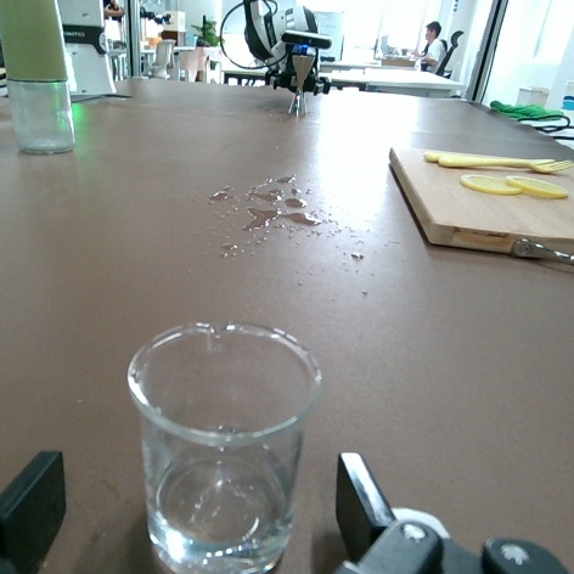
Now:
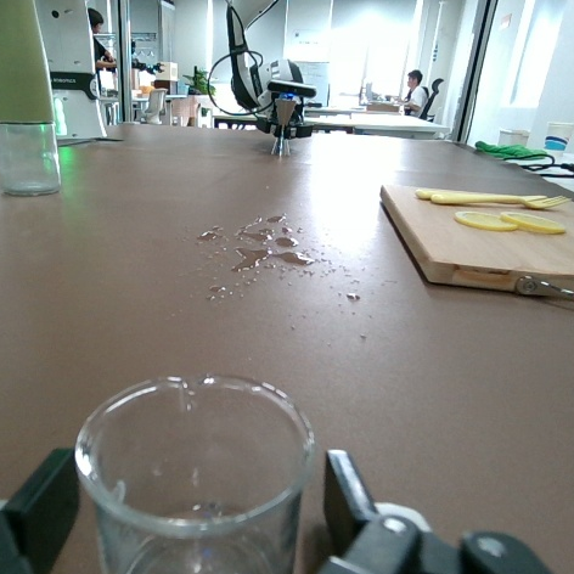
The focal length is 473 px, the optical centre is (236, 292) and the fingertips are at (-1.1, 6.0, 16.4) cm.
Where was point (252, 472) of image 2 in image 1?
[266, 404]
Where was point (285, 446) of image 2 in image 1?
[295, 383]
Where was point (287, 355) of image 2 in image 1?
[294, 308]
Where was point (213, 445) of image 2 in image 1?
[235, 381]
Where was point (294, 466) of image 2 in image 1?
[302, 399]
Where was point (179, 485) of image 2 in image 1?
[206, 412]
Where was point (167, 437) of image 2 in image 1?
[196, 373]
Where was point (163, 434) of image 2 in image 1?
[193, 371]
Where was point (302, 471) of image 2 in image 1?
[308, 401]
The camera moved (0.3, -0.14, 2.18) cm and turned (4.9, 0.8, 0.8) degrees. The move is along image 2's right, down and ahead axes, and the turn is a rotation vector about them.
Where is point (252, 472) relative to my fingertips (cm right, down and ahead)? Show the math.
Match in image 1: (266, 404)
Lens distortion: small
With the camera's turn undone = (266, 404) rotated by (-4.9, -0.8, -0.8) degrees = (262, 447)
Shift in y = 447 - 472 = -25 px
Pixels from centre = 447 - 292 = 155 px
Depth = (focal length × move down - pixels from centre × move ahead) / shift = (473 × (-0.14) - 155 × 2.18) / (-25) = (-66.22 - 337.9) / (-25) = -404.12 / (-25) = 16.2 cm
Right of the camera = (x - centre x) × depth / focal length = (252 - 236) × 16.2 / 473 = 0.5 cm
Down from the camera = (y - centre y) × depth / focal length = (472 - 292) × 16.2 / 473 = 6.2 cm
From the fingertips = (right, down, depth) - fingertips = (0.5, 6.2, 16.2) - (-1.1, 6.0, 16.4) = (1.6, 0.2, -0.2) cm
Between the fingers? yes
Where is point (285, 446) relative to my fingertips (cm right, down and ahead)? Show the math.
Match in image 1: (295, 383)
Lens distortion: small, but there's too little parallax to triangulate reliably
Depth ≈ 15.4 cm
Right of the camera = (x - centre x) × depth / focal length = (285 - 236) × 15.4 / 473 = 1.6 cm
Down from the camera = (y - centre y) × depth / focal length = (446 - 292) × 15.4 / 473 = 5.0 cm
From the fingertips = (right, down, depth) - fingertips = (1.6, 5.0, 15.4) - (-1.1, 6.0, 16.4) = (2.7, -1.0, -1.0) cm
Between the fingers? maybe
